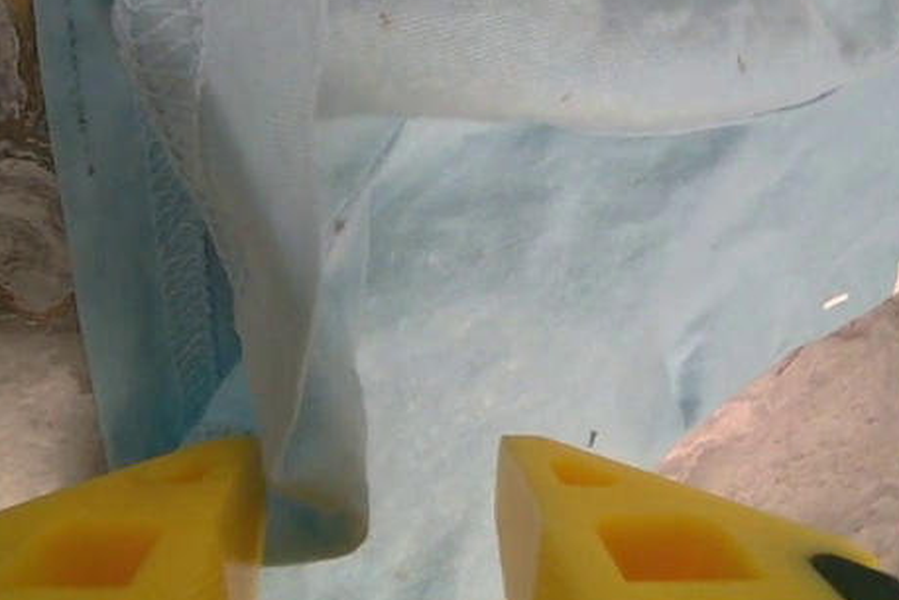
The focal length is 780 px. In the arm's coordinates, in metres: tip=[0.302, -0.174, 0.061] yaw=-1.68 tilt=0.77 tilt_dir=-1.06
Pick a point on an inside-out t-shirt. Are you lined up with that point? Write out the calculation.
Inside-out t-shirt: pixel (577, 248)
Where the gripper would land, going straight down: (221, 399)
Gap right in the image ≈ 0.070 m
Gap up in the image ≈ 0.022 m
Image right, in the arm's axes = (cos(yaw), sin(yaw)) = (cos(-1.68), sin(-1.68)) = (-0.109, -0.994)
Image up, in the arm's axes = (-sin(yaw), cos(yaw)) = (0.994, -0.109)
Move = gap right × image right + gap up × image up = 0.070 × (-0.109, -0.994) + 0.022 × (0.994, -0.109) = (0.014, -0.072) m
New position = tip + move = (0.302, -0.174) + (0.014, -0.072) = (0.316, -0.246) m
Length of the move = √(0.014² + (-0.072)²) = 0.073 m
Lined up (within 0.02 m)? 0.073 ≥ 0.02, so no
